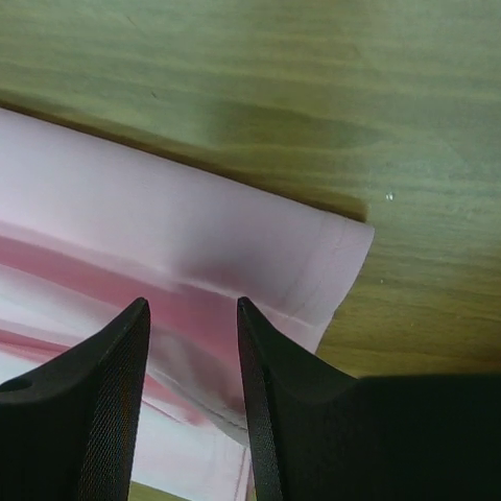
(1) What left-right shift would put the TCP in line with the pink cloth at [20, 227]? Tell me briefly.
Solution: Looks like 7 centimeters left.
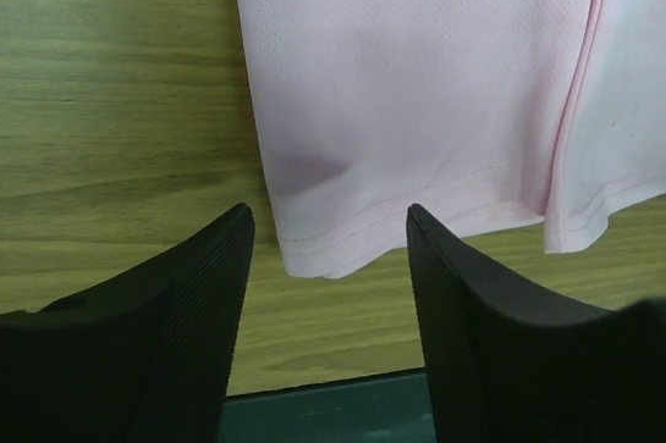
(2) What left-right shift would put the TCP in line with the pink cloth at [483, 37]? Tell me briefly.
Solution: Looks like 5 centimeters right.
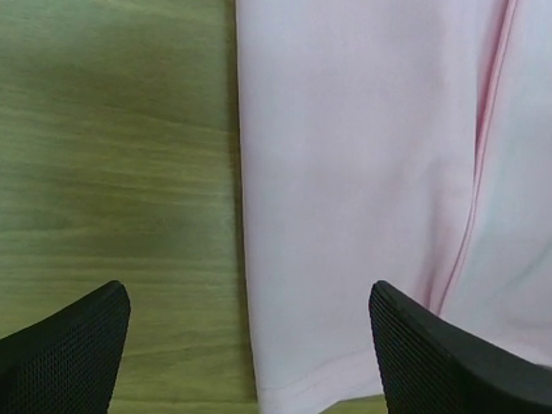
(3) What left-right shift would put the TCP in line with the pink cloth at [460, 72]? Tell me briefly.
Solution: Looks like 9 centimeters right.
